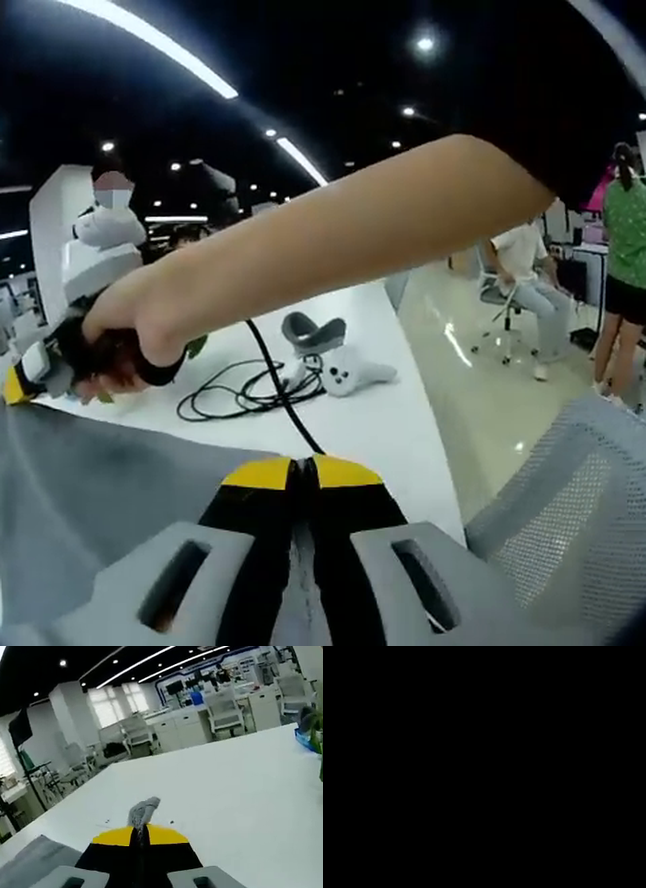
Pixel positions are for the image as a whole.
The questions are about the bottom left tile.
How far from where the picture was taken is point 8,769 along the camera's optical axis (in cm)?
332.6

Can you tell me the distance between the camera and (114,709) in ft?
17.98

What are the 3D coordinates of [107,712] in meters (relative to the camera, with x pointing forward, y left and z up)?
(5.466, 1.779, 1.826)

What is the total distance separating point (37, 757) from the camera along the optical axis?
387.5 centimetres

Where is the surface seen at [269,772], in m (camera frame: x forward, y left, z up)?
(0.460, -0.332, -0.026)

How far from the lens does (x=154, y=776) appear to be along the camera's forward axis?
30.44 inches

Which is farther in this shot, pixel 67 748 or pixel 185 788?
pixel 67 748

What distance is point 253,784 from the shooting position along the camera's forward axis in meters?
0.45

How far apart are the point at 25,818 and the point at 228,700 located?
4.31 metres

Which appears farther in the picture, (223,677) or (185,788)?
(223,677)

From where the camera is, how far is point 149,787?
686 millimetres

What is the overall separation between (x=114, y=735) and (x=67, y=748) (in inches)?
48.84

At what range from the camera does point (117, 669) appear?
4.86 meters

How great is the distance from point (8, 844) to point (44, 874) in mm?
417

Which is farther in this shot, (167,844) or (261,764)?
(261,764)

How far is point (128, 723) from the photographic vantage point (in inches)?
117.77

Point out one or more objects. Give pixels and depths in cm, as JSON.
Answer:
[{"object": "worktop", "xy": [233, 795], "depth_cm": 44.8}]

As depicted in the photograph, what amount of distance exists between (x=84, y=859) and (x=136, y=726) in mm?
3025
